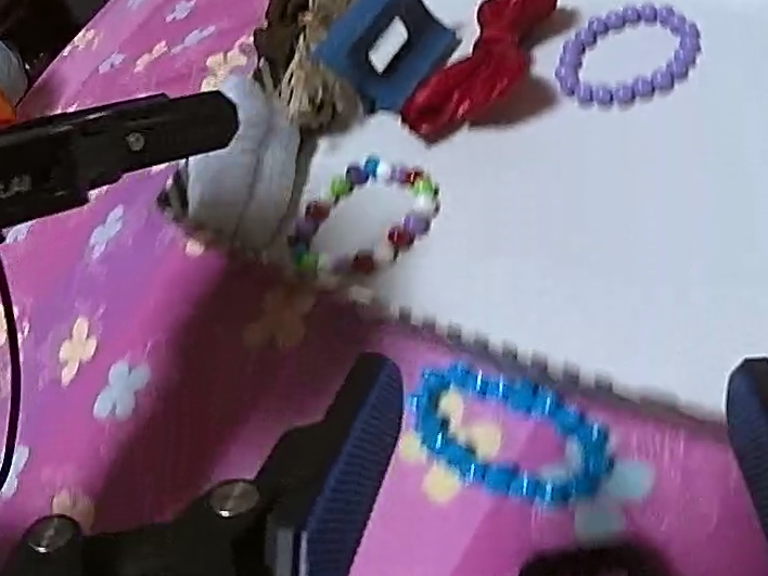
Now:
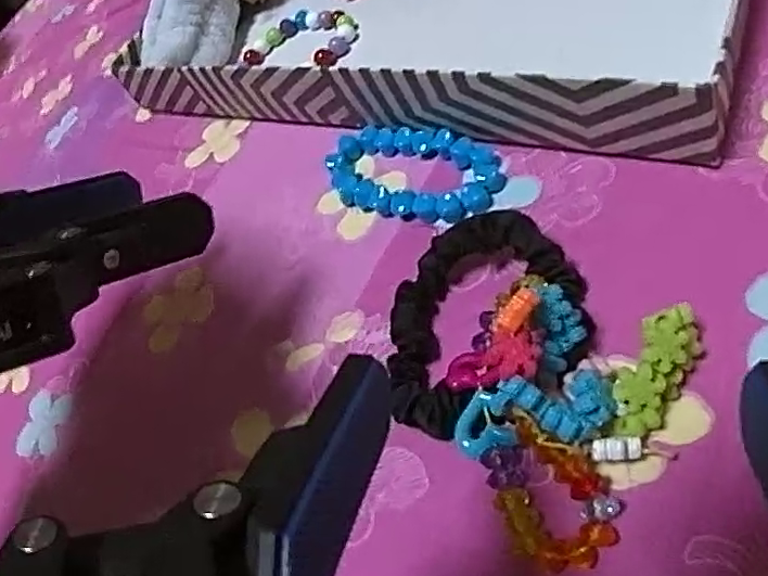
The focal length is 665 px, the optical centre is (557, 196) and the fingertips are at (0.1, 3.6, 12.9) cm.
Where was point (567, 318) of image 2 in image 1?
out of view
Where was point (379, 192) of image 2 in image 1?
[468, 458]
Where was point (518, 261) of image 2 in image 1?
out of view
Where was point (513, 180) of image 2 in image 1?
[622, 463]
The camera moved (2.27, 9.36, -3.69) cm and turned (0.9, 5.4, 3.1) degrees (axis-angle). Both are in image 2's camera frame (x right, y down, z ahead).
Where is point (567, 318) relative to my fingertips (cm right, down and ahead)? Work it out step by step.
Same point in image 1: out of view, so can't triangulate
Depth ≈ 17.5 cm
Right of the camera = (x - centre x) × depth / focal length = (567 - 557) × 17.5 / 665 = 0.3 cm
Down from the camera = (y - centre y) × depth / focal length = (318 - 196) × 17.5 / 665 = 3.2 cm
Offset = (right, down, depth) - fingertips = (0.3, 3.2, 17.5) - (0.1, 3.6, 12.9) = (0.2, -0.4, 4.6) cm
Between the fingers? no
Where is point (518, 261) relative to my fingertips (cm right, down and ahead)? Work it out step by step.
Same point in image 1: out of view, so can't triangulate
Depth ≈ 20.3 cm
Right of the camera = (x - centre x) × depth / focal length = (518 - 557) × 20.3 / 665 = -1.2 cm
Down from the camera = (y - centre y) × depth / focal length = (261 - 196) × 20.3 / 665 = 2.0 cm
Offset = (right, down, depth) - fingertips = (-1.2, 2.0, 20.3) - (0.1, 3.6, 12.9) = (-1.3, -1.6, 7.4) cm
Between the fingers? no
